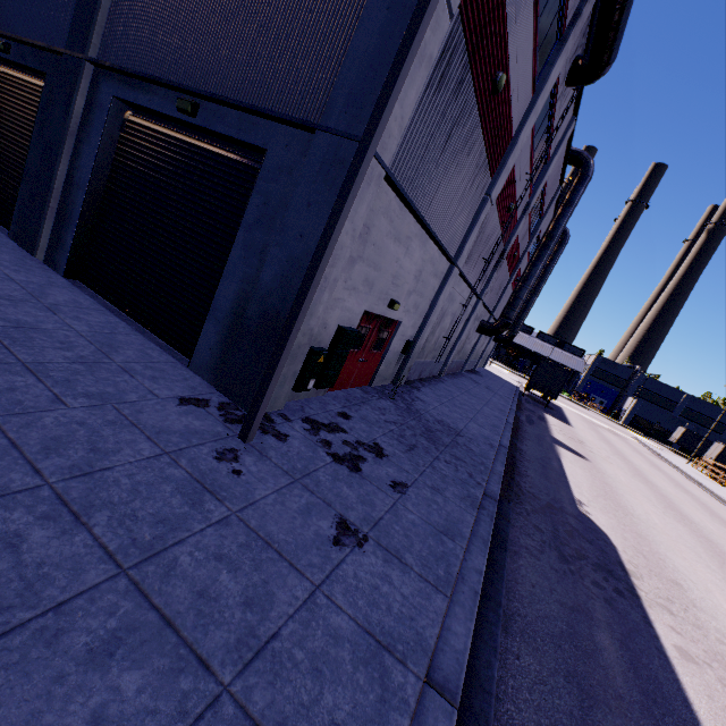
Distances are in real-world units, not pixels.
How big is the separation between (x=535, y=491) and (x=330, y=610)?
28.6 feet

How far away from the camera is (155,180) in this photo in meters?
8.30

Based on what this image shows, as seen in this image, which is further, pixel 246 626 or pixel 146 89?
pixel 146 89

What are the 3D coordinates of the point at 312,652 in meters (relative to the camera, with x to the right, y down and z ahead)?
(-0.43, 2.46, 3.08)

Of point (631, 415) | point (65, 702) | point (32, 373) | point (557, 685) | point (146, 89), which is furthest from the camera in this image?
point (631, 415)

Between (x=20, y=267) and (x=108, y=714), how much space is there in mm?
9832

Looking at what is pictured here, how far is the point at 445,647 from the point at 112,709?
2.89 m

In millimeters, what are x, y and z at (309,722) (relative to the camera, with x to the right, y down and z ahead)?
(-387, 2577, 2605)

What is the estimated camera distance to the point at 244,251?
6840mm

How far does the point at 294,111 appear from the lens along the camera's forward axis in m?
6.36

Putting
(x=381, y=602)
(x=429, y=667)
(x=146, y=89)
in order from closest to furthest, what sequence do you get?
(x=429, y=667)
(x=381, y=602)
(x=146, y=89)

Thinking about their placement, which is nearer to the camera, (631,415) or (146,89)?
(146,89)

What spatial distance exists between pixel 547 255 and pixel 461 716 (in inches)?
996

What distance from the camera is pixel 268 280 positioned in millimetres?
6359

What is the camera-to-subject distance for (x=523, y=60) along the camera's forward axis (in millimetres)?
9812

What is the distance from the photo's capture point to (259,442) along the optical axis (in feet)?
19.0

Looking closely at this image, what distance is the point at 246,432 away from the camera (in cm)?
559

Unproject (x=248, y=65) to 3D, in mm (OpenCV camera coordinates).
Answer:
(-2122, -5544, 6758)

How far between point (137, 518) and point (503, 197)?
16.0 meters

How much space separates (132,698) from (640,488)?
21.8 meters

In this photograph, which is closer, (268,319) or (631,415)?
(268,319)

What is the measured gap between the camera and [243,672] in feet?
8.91

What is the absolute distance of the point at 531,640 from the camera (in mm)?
4746
